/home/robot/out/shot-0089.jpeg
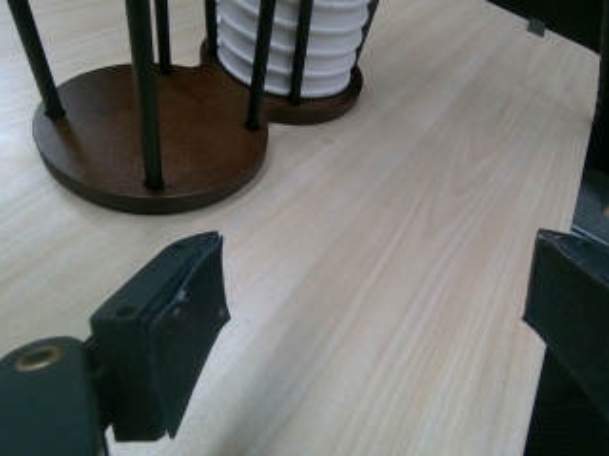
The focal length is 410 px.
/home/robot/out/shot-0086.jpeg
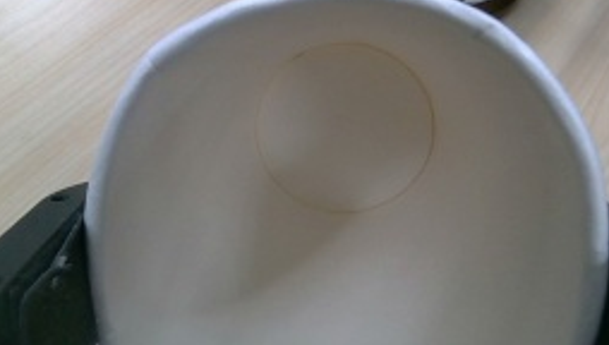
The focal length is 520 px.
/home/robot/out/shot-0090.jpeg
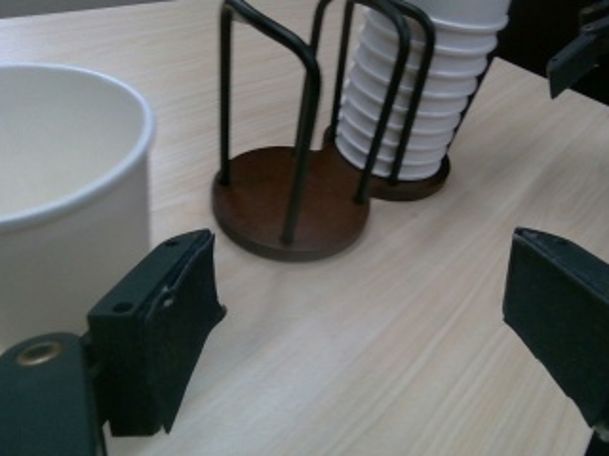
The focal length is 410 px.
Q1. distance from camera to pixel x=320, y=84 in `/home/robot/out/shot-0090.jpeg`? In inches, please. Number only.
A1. 6.8

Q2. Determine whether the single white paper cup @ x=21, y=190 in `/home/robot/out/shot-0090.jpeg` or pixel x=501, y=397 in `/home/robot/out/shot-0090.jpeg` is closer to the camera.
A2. single white paper cup @ x=21, y=190 in `/home/robot/out/shot-0090.jpeg`

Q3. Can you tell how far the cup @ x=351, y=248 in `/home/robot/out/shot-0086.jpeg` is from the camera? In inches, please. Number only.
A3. 5.2

